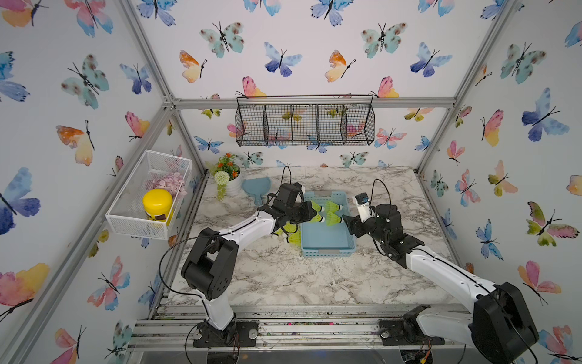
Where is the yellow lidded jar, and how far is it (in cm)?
(157, 203), 64.1 cm
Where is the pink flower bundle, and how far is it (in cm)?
(175, 182), 70.5 cm
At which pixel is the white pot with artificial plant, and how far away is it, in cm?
(226, 173), 101.4 cm
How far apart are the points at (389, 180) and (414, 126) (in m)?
0.285
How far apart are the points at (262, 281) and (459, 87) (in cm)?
108.8
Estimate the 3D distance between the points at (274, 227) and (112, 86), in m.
0.648
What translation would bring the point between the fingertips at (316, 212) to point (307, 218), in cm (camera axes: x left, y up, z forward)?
3.6, -1.1, -10.3
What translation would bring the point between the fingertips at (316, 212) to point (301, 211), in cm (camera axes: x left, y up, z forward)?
5.7, 1.2, -10.0
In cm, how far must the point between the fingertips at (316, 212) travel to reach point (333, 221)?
13.0
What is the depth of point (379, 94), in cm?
95.1
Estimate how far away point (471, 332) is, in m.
0.453
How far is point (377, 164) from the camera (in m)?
1.256
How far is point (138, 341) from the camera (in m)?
0.740
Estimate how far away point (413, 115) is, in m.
1.031
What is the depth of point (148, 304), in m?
0.843
